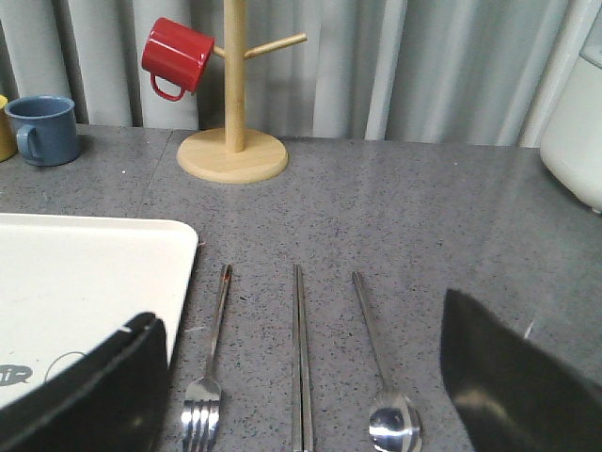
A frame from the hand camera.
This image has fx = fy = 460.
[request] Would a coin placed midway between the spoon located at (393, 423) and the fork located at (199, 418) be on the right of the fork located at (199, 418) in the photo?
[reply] yes
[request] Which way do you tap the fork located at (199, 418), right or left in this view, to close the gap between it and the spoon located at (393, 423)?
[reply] right
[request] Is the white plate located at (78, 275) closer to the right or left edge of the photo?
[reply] left
